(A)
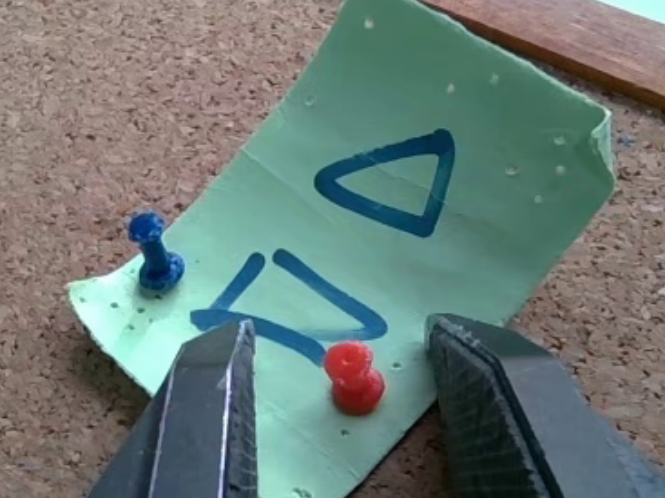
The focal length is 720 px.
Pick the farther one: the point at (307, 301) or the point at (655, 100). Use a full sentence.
Between the point at (307, 301) and the point at (655, 100), the more distant from the lens is the point at (655, 100).
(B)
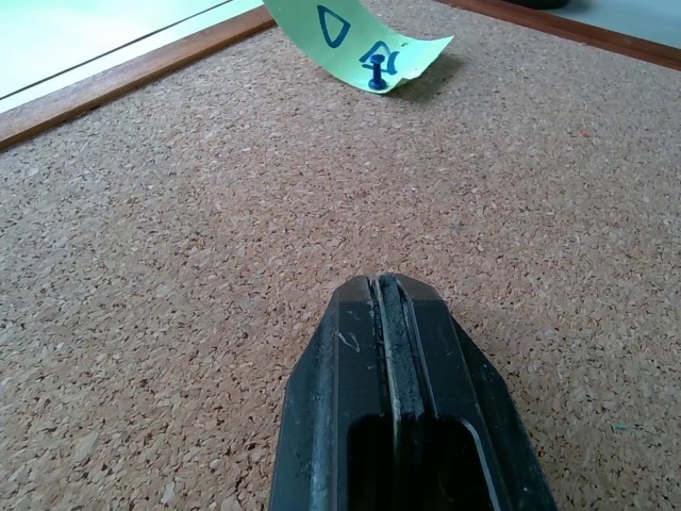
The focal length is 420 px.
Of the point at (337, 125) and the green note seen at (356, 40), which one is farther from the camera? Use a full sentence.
As for the green note seen at (356, 40) and the point at (337, 125), the farther away is the green note seen at (356, 40).
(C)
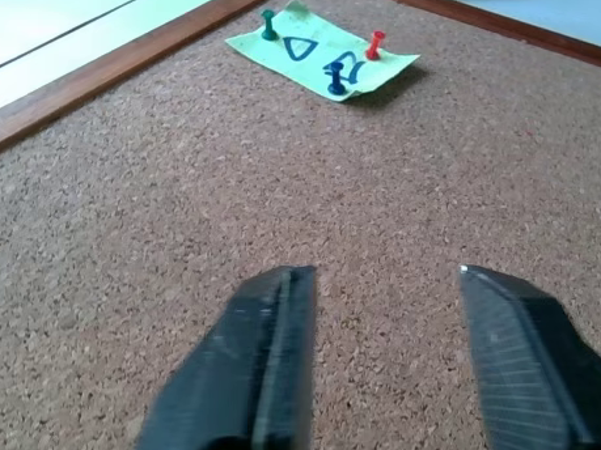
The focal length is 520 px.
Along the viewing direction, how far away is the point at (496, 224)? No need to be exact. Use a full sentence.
The range from the camera to the point at (496, 224) is 18 cm.
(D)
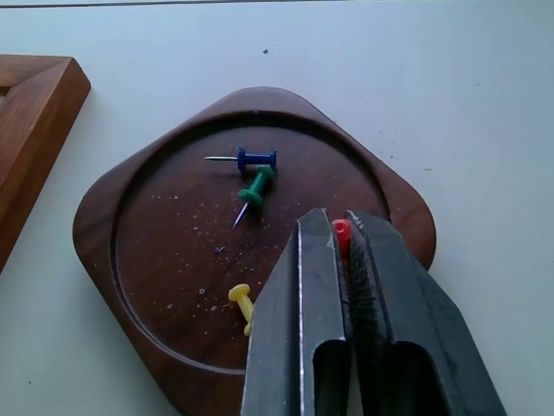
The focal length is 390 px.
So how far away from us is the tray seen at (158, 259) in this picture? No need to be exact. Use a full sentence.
In camera coordinates, the tray seen at (158, 259) has a depth of 12 cm.
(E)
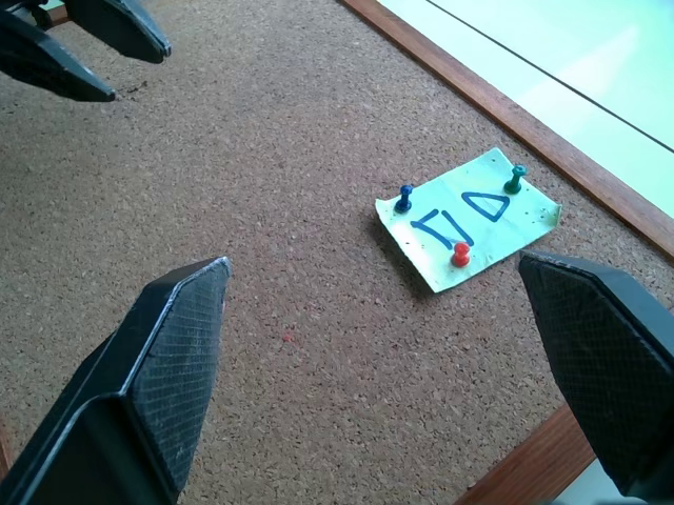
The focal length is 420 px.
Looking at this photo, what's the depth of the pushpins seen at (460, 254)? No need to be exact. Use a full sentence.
The pushpins seen at (460, 254) have a depth from the camera of 18 cm.
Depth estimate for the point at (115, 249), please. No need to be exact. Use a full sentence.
In camera coordinates, the point at (115, 249) has a depth of 20 cm.
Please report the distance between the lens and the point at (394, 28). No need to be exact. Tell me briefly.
The depth of the point at (394, 28) is 27 cm.
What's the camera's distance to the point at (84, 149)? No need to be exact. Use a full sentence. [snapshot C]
Relative to the camera, the point at (84, 149) sits at a depth of 19 cm.
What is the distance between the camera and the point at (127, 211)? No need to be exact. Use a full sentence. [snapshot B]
The point at (127, 211) lies at roughly 13 cm from the camera.
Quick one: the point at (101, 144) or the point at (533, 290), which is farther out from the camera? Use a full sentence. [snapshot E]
Between the point at (533, 290) and the point at (101, 144), the greater distance from the camera belongs to the point at (101, 144).
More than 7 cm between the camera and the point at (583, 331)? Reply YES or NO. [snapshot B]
YES.
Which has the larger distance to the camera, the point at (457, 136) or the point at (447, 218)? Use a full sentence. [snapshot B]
For the point at (457, 136) versus the point at (447, 218), the deeper object is the point at (457, 136).
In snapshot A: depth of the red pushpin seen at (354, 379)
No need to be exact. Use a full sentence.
The distance from the camera to the red pushpin seen at (354, 379) comes out to 10 cm.
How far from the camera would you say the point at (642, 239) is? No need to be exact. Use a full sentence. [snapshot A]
The point at (642, 239) has a depth from the camera of 12 cm.
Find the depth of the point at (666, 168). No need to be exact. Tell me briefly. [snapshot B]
The point at (666, 168) is at a depth of 15 cm.
